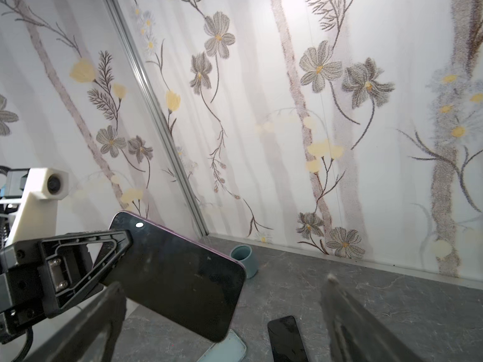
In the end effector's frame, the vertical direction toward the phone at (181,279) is down.
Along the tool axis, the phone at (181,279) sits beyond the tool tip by 77 mm.
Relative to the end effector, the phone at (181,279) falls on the left.
